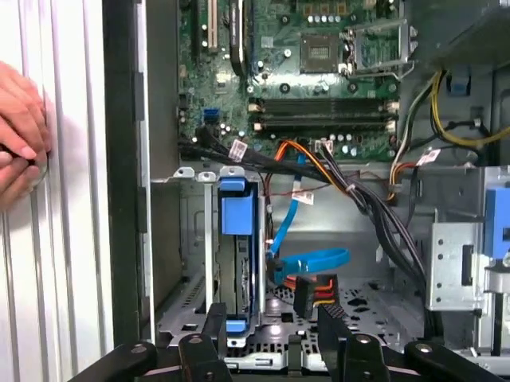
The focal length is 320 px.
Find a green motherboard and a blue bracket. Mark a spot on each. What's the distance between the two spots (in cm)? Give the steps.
Green motherboard: pixel (285, 87), depth ≈ 35.3 cm
Blue bracket: pixel (496, 196), depth ≈ 20.1 cm
Gap in the image plane ≈ 17.0 cm
Depth gap = 35.3 − 20.1 = 15.2 cm
Straight-line distance = √(gap in the image plane² + depth gap²) = √(17.0² + 15.2²) = 22.8 cm
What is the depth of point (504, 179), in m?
0.21
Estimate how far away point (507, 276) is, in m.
0.21
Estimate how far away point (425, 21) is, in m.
0.30
